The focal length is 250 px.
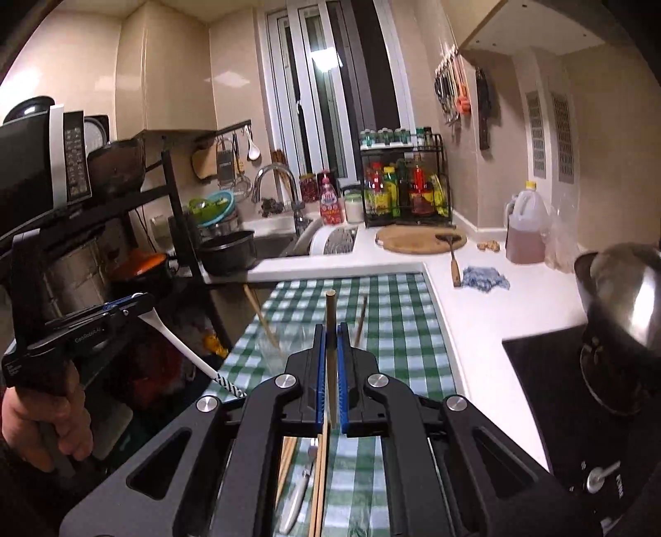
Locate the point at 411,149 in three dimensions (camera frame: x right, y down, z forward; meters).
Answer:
(0.364, -0.542, 1.010)

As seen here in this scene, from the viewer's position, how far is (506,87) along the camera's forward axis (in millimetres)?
525

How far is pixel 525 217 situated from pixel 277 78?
4.667 ft

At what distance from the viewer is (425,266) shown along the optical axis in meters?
0.703

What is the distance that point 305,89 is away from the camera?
1145mm

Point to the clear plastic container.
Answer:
[285, 347]

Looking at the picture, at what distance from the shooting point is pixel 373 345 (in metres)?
0.518

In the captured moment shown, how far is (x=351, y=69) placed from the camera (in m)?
1.043

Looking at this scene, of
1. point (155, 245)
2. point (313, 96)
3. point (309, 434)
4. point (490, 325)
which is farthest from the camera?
point (313, 96)

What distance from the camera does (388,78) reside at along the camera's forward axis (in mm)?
1028

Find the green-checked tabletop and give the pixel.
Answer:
[396, 314]

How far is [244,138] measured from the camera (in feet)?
3.953

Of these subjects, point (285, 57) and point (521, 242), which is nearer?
point (521, 242)

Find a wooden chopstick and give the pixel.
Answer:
[330,314]

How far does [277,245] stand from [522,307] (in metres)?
1.012

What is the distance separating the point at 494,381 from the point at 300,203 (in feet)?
3.522

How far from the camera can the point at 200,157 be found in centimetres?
126.2

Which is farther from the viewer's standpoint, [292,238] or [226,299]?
[292,238]

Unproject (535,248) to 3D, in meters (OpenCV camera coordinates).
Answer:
(0.616, -0.067, 0.576)

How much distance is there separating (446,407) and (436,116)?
1.319 m
